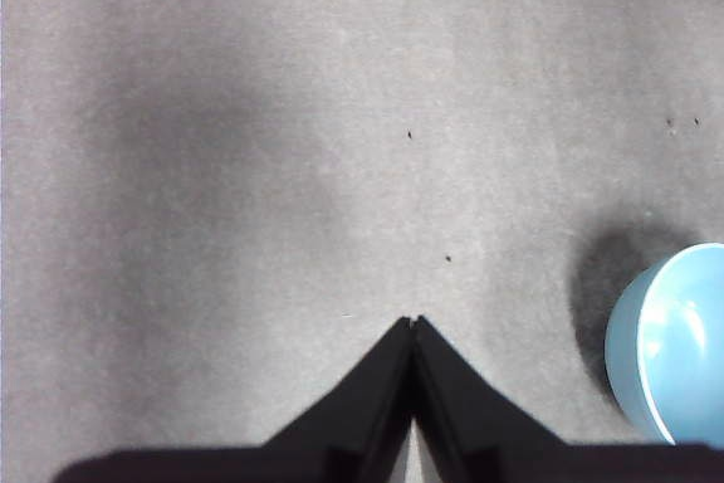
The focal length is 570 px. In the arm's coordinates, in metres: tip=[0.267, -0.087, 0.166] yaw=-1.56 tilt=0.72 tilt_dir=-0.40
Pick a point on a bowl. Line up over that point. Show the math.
Bowl: at (705, 332)
Spot straight below the gripper: (305, 365)
Offset right in the picture: about 0.245 m
Offset up in the picture: about 0.021 m
Picture right, in the arm's axes = (cos(yaw), sin(yaw)) = (cos(-1.56), sin(-1.56)) = (0.011, -1.000)
Picture up, in the arm's axes = (-sin(yaw), cos(yaw)) = (1.000, 0.011)
Move = offset right * picture right + offset up * picture up = 0.245 * (0.011, -1.000) + 0.021 * (1.000, 0.011) = (0.024, -0.245) m
Goal = tip + move = (0.267, -0.087) + (0.024, -0.245) = (0.291, -0.332) m
Length of the move = sqrt(0.024^2 + (-0.245)^2) = 0.246 m
Lined up to begin with (within 0.02 m)? 0.246 >= 0.02, so no
